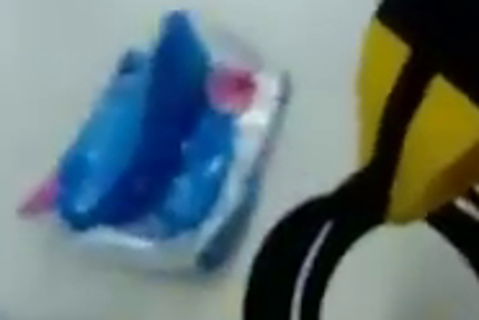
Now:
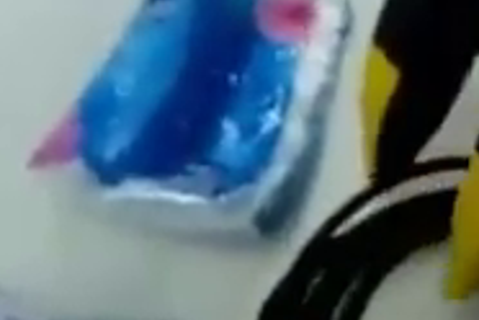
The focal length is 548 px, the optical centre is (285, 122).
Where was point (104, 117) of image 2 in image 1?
[79, 174]
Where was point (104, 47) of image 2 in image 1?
[79, 111]
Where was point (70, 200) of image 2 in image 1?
[49, 243]
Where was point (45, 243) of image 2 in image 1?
[30, 279]
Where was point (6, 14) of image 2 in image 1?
out of view
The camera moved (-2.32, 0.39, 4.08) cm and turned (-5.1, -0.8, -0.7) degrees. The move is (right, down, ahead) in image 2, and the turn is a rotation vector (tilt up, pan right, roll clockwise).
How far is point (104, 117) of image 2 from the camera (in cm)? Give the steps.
Match in image 1: (79, 174)
Lens distortion: too large to triangulate
Depth ≈ 21.1 cm
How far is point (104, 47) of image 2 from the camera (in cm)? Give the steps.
Match in image 1: (79, 111)
Lens distortion: too large to triangulate
Depth ≈ 27.1 cm
